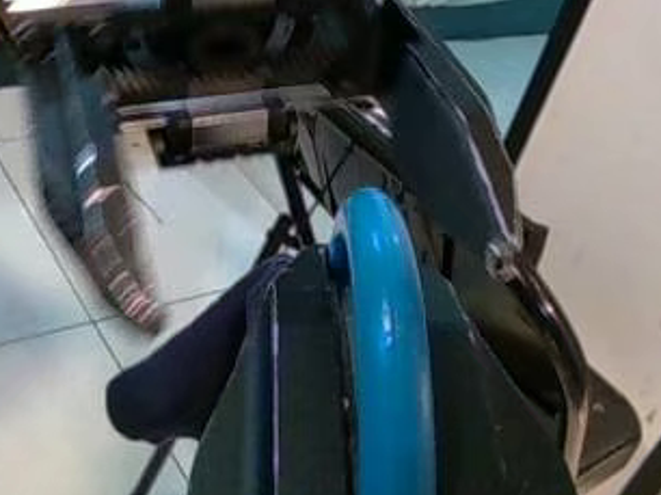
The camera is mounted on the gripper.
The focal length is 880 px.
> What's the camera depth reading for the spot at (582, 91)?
About 101.6cm
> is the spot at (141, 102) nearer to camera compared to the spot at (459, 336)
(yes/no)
No
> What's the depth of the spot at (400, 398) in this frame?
About 7.1cm
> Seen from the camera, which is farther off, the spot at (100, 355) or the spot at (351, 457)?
The spot at (100, 355)
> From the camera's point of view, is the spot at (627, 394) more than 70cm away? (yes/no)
Yes
